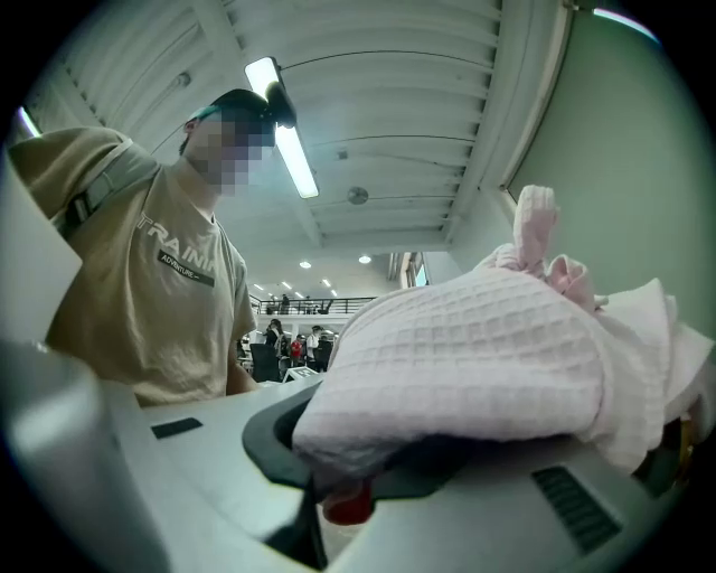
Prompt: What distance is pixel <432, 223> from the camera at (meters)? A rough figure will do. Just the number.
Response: 2.3

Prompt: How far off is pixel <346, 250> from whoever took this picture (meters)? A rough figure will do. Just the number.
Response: 2.5

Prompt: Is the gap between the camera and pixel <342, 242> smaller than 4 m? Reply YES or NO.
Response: YES.

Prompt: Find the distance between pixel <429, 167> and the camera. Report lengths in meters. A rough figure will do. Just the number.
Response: 1.5

